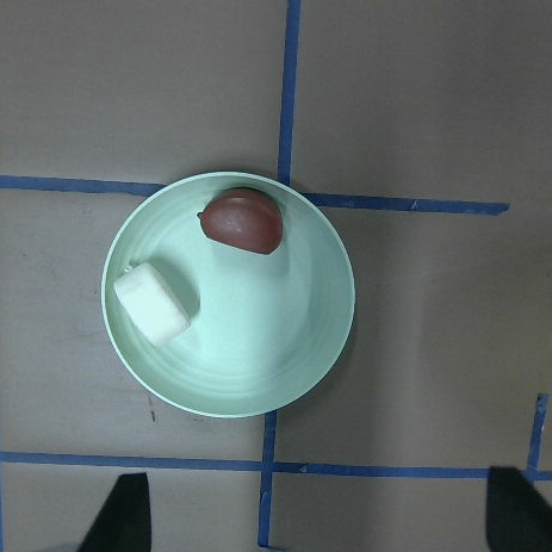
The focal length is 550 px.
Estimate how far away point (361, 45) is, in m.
0.425
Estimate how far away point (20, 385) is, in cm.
47.4
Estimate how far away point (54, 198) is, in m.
0.443
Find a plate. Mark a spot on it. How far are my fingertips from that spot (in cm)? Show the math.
Where the fingertips would meet: pixel (314, 486), depth: about 16.0 cm
Plate: pixel (272, 315), depth: about 46.4 cm
Ahead = object depth - fingertip depth = 46.4 - 16.0 = 30.4 cm
Right of the fingertips: about -1.2 cm
Down from the fingertips: about -3.5 cm
Straight-line distance = sqrt(ahead^2 + right^2 + down^2) = sqrt(30.4^2 + (-1.2)^2 + (-3.5)^2) = 30.6 cm
